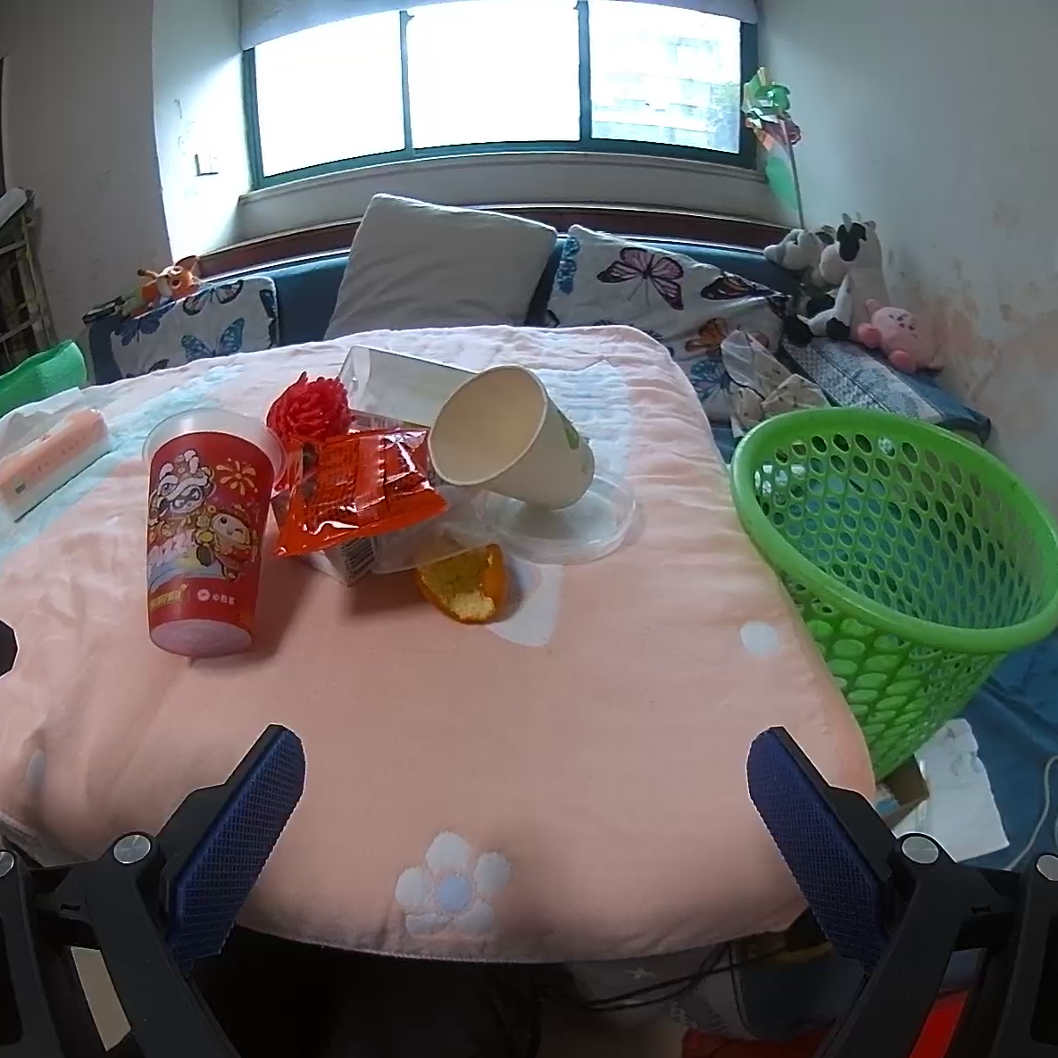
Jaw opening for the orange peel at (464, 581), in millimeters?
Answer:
About 43 mm.
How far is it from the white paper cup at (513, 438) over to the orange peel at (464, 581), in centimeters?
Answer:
About 8.2 cm.
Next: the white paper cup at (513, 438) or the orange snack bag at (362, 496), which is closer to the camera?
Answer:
The orange snack bag.
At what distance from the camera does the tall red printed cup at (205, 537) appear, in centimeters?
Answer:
About 23.7 cm.
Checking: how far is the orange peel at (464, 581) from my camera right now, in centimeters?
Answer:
About 27.9 cm.
